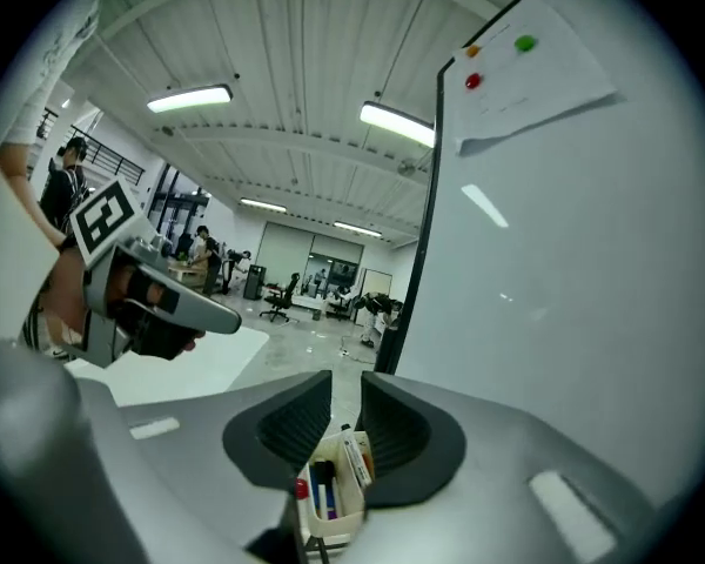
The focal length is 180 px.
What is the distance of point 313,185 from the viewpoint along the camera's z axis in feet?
10.23

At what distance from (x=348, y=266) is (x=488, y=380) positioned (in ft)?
14.86

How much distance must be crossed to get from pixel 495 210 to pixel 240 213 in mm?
5602

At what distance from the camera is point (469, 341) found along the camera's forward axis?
137 mm

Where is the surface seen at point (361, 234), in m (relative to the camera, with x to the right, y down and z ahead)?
(0.222, -1.207, 4.407)

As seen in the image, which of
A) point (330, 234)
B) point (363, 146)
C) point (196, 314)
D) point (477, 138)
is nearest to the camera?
point (196, 314)

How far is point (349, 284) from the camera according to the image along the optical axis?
15.337ft

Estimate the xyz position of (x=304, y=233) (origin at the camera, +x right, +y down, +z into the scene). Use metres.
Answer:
(-1.229, -1.265, 4.428)

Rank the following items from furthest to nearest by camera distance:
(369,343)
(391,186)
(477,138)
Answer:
(369,343) → (391,186) → (477,138)

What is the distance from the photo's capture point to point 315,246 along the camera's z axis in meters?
4.47

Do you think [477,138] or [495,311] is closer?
[495,311]

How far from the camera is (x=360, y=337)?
12.824ft

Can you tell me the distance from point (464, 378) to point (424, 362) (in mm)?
56

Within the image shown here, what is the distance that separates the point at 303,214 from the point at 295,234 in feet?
1.94

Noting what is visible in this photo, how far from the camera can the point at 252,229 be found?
4.43 metres

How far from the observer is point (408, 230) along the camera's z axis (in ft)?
13.22

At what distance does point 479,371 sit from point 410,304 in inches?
4.94

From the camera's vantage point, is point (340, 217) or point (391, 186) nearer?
point (391, 186)

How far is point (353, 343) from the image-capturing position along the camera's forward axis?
342.1 cm

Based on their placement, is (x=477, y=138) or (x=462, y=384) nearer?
(x=462, y=384)

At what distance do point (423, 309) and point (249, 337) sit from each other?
63.00 inches

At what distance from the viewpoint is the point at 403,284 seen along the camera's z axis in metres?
4.55

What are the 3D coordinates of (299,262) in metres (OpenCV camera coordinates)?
(-1.399, -0.511, 4.522)
